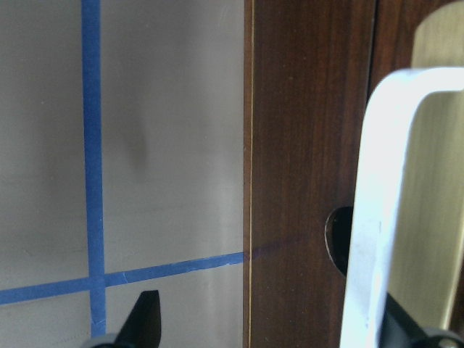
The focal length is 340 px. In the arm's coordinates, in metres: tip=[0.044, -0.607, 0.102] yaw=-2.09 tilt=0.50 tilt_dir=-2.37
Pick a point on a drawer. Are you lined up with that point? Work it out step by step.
Drawer: pixel (312, 109)
Where the gripper would land: (186, 223)
Error right in the image ≈ 0.051 m
Error up in the image ≈ 0.083 m
Image right, in the arm's axes = (cos(yaw), sin(yaw)) = (cos(-2.09), sin(-2.09)) = (-0.496, -0.868)
Image up, in the arm's axes = (-sin(yaw), cos(yaw)) = (0.868, -0.496)
Move = error right × image right + error up × image up = 0.051 × (-0.496, -0.868) + 0.083 × (0.868, -0.496) = (0.047, -0.085) m
New position = tip + move = (0.044, -0.607) + (0.047, -0.085) = (0.091, -0.692) m
Distance to move = √(0.047² + (-0.085)²) = 0.097 m
Lined up (within 0.02 m)? 0.097 ≥ 0.02, so no
